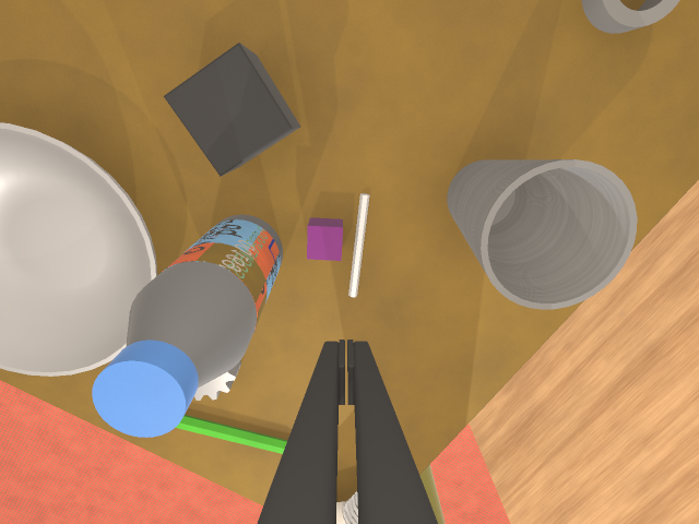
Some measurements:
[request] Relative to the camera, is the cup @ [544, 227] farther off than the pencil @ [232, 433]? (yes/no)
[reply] No
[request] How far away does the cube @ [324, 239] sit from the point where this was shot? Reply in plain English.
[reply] It's roughly 263 mm from the lens.
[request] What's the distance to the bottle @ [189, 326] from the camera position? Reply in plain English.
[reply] It's roughly 157 mm from the lens.
